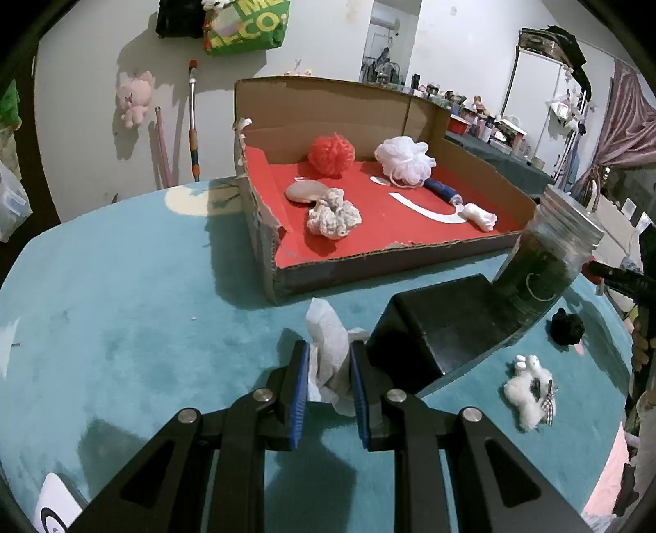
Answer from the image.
**Question:** Can you see a white fluffy toy? Return a boolean.
**Answer:** True

**Question:** What's the distance to the point at 380,467 from the camera position?
**Answer:** 104 mm

**Question:** Estimate, in the real 3D scene, the distance from the point at 445,375 to the point at 303,147.
**Answer:** 352 mm

**Question:** Point to the cream scrunchie.
**Answer:** 334,219

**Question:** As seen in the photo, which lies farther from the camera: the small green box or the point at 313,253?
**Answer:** Small green box not visible

